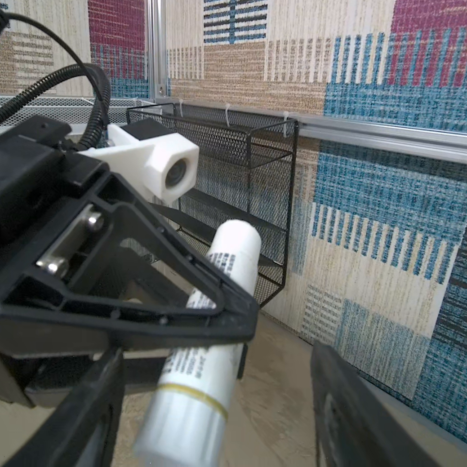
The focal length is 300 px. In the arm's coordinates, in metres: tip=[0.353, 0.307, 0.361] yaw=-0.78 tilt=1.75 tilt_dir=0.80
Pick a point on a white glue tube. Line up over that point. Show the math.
White glue tube: at (180, 436)
Spot straight below the gripper: (215, 374)
Offset right in the picture ~ -0.010 m
Offset up in the picture ~ -0.014 m
Picture right, in the arm's axes = (cos(yaw), sin(yaw)) = (cos(-0.78), sin(-0.78)) = (0.711, -0.703)
Picture up, in the arm's axes = (-sin(yaw), cos(yaw)) = (0.703, 0.711)
Move = offset right * picture right + offset up * picture up = -0.010 * (0.711, -0.703) + (-0.014) * (0.703, 0.711) = (-0.017, -0.003) m
New position = tip + move = (0.353, 0.307) + (-0.017, -0.003) = (0.336, 0.304) m
Length of the move = sqrt((-0.017)**2 + (-0.003)**2) = 0.017 m
Lined up before moving (within 0.02 m)? 0.017 < 0.02, so yes
